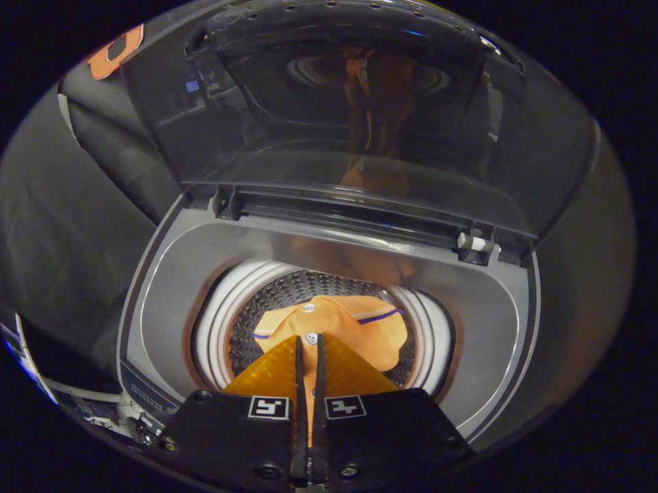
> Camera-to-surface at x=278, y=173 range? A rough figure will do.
17 cm
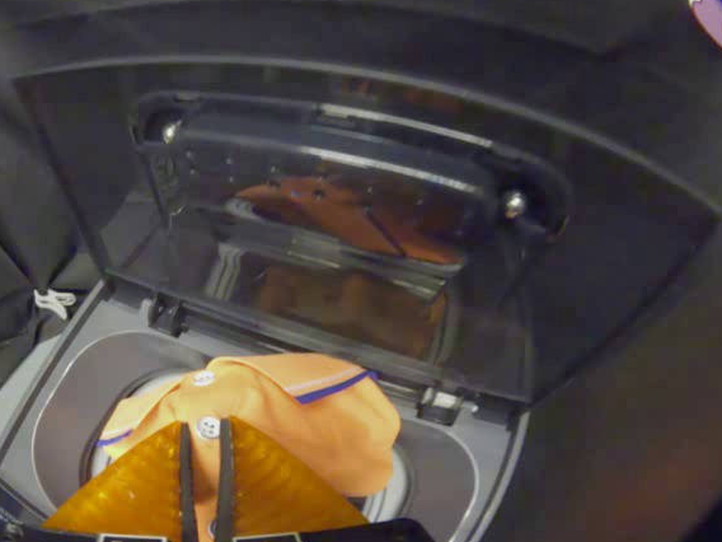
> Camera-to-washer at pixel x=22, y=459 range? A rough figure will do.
20 cm
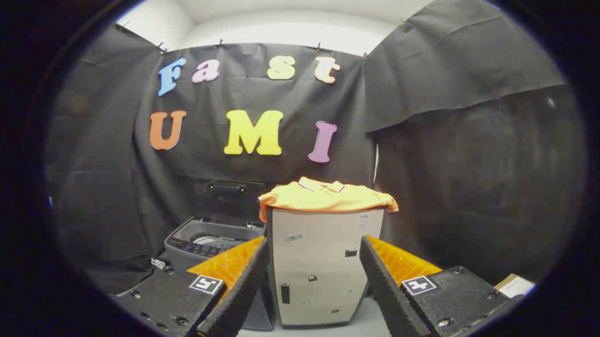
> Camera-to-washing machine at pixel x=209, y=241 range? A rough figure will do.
71 cm
